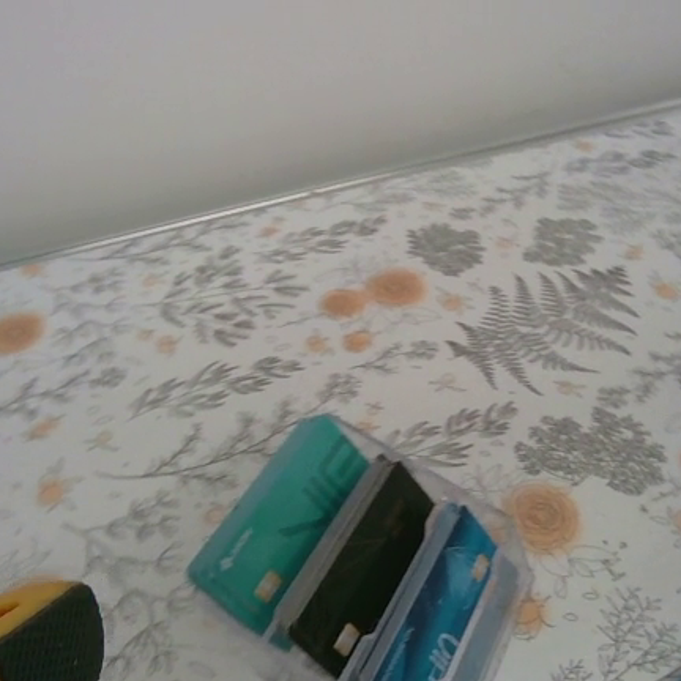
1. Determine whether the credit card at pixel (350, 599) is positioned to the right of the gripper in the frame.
no
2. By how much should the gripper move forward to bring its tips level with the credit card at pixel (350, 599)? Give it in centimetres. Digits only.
12.1
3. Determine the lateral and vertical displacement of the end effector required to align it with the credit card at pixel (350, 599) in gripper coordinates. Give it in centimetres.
left: 1.7; down: 11.9
